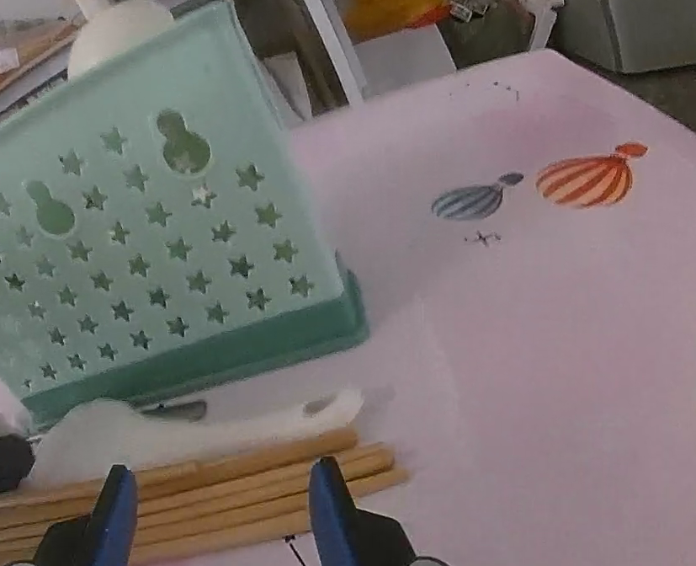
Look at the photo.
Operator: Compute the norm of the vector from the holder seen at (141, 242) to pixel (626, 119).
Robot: 33.5 centimeters
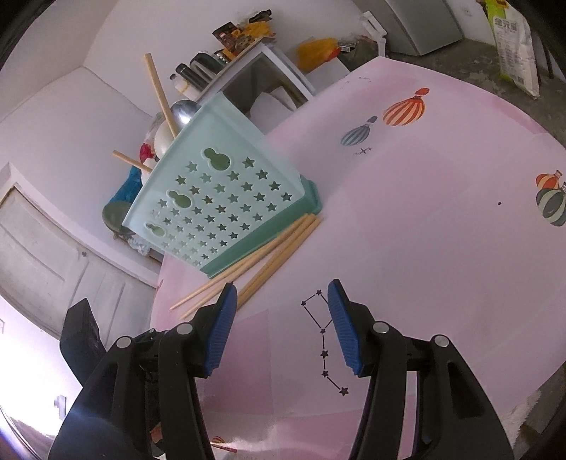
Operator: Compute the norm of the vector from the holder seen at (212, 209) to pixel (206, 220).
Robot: 1.8 centimeters
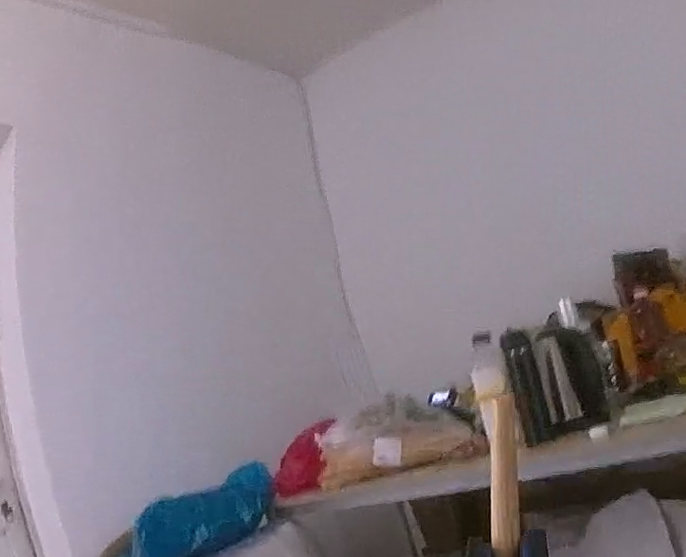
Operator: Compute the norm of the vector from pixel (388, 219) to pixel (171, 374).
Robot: 128.1 centimeters
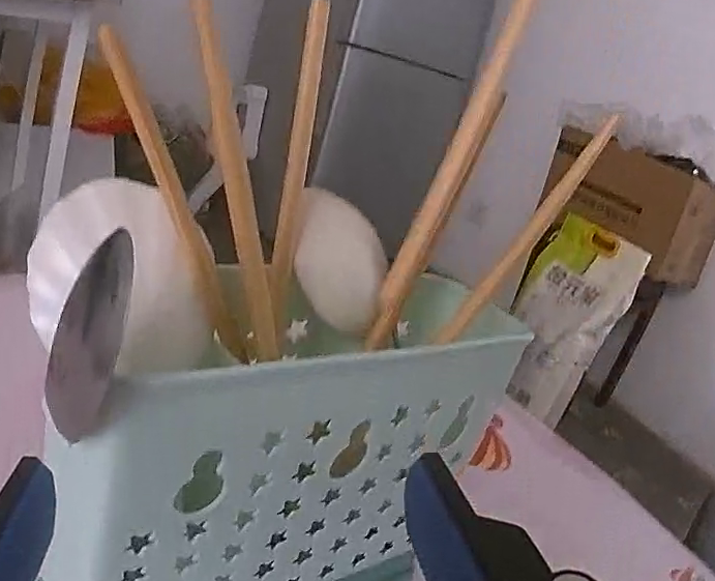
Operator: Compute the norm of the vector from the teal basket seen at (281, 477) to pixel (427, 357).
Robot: 6.2 centimeters
